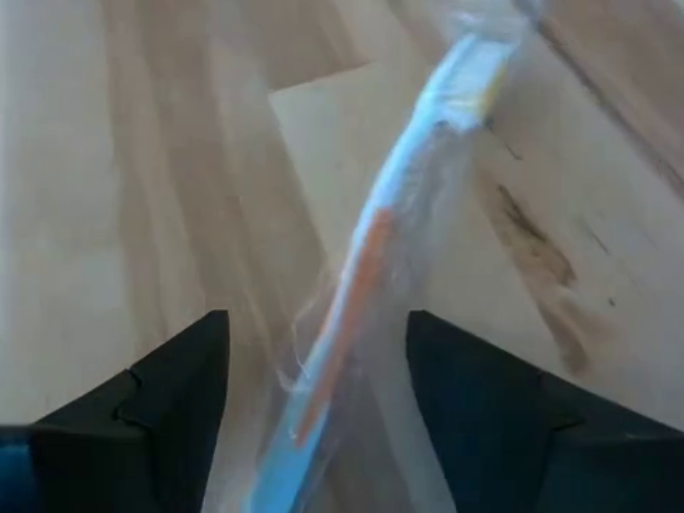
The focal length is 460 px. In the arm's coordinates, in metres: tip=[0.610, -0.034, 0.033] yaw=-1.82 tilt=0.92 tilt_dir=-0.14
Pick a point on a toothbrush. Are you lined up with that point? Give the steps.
Toothbrush: at (459, 94)
Where the gripper would land, going straight down: (319, 341)
Error right in the picture ≈ 0.043 m
Error up in the picture ≈ 0.063 m
Picture right, in the arm's axes = (cos(yaw), sin(yaw)) = (cos(-1.82), sin(-1.82)) = (-0.247, -0.969)
Picture up, in the arm's axes = (-sin(yaw), cos(yaw)) = (0.969, -0.247)
Move = error right × picture right + error up × picture up = 0.043 × (-0.247, -0.969) + 0.063 × (0.969, -0.247) = (0.050, -0.057) m
Target = tip + move = (0.610, -0.034) + (0.050, -0.057) = (0.660, -0.091) m
Distance to move = √(0.050² + (-0.057)²) = 0.076 m
Lined up (within 0.02 m)? 0.076 ≥ 0.02, so no
